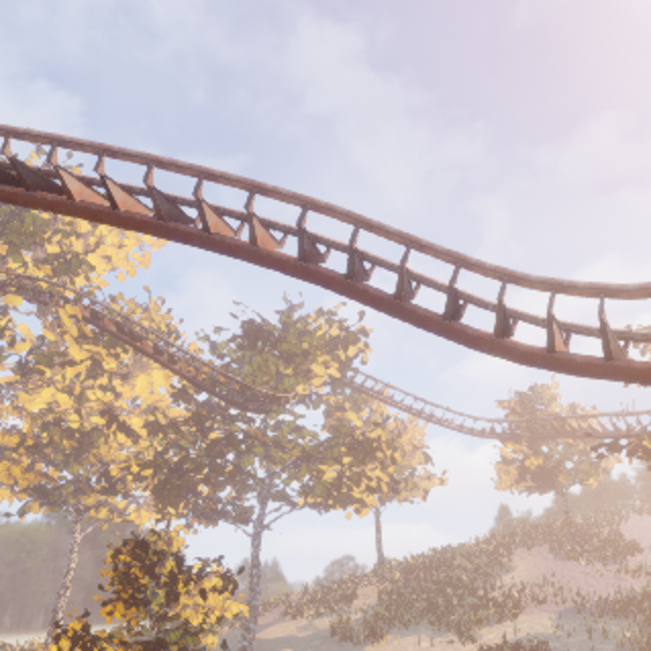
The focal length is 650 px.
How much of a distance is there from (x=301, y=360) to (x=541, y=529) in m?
28.5

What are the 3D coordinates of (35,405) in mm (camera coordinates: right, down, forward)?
(-16699, 4422, 40968)

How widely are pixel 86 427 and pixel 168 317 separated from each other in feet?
31.1

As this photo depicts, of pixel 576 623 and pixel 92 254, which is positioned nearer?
pixel 576 623

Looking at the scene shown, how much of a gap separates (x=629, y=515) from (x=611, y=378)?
56.7 metres

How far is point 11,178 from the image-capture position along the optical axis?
13.3 m

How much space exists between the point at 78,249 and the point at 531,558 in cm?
3940

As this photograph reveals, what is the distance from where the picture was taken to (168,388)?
48.1 meters

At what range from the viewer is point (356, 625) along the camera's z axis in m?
42.4

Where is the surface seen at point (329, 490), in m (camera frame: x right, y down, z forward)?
(0.47, 9.26, 38.57)

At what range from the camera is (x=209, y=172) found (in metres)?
10.8

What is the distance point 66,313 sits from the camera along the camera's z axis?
36510 mm

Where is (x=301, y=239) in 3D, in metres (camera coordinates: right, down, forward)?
(-0.36, -1.45, 10.83)

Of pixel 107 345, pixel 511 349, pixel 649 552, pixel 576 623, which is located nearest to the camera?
pixel 511 349

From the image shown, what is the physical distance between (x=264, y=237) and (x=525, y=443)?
41.8 metres

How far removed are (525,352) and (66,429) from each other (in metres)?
38.4

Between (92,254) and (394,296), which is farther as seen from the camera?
(92,254)

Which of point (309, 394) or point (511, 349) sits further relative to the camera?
point (309, 394)

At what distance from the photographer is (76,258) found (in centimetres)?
4344

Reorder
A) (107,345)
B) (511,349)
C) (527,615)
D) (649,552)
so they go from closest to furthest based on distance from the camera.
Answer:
(511,349)
(527,615)
(107,345)
(649,552)

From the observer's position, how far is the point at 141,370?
48.1 m

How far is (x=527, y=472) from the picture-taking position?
4926 centimetres

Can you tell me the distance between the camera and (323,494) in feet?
120
